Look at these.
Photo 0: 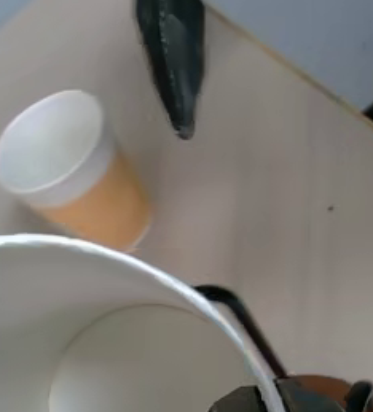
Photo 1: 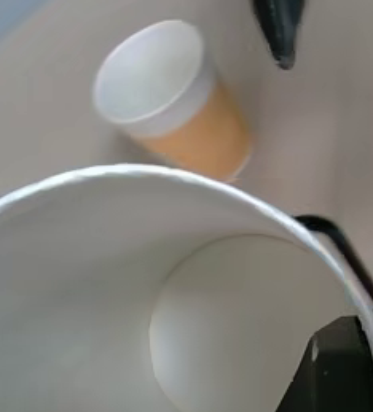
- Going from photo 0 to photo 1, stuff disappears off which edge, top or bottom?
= top
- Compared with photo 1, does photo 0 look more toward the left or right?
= right
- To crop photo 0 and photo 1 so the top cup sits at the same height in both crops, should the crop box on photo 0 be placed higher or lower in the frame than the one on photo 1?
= lower
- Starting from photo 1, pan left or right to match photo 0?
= right
